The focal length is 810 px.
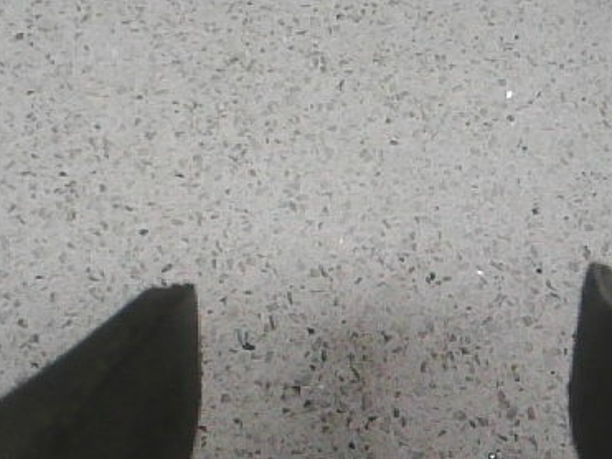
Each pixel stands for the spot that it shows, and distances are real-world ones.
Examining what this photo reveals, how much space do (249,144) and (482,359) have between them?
9.6 centimetres

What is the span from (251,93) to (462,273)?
88 mm

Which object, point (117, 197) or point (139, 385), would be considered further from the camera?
point (117, 197)

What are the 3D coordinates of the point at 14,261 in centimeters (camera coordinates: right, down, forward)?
(-8.2, 0.8, 24.2)

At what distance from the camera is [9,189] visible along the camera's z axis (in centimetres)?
24.9

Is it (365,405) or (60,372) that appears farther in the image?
(365,405)

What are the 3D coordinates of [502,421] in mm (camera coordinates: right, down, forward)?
(55, 53, 229)

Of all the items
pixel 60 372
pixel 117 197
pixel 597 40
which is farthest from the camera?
pixel 597 40

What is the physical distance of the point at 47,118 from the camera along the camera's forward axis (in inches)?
10.11

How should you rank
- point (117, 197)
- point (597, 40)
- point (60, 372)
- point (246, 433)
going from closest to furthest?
point (60, 372) → point (246, 433) → point (117, 197) → point (597, 40)

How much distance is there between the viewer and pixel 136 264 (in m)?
0.242

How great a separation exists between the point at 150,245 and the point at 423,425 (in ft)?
0.306

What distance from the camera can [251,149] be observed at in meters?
0.255

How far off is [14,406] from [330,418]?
5.98 inches

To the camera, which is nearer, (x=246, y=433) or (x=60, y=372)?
(x=60, y=372)

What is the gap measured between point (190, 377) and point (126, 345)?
0.067ft

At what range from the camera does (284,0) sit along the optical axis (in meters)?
0.273

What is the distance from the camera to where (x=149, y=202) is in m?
0.248

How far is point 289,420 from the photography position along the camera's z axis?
22.8 cm

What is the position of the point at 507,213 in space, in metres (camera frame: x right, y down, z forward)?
(0.063, -0.005, 0.249)

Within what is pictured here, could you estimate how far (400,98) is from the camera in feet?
0.858

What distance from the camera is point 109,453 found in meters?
0.091

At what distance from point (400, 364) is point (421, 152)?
0.219 feet
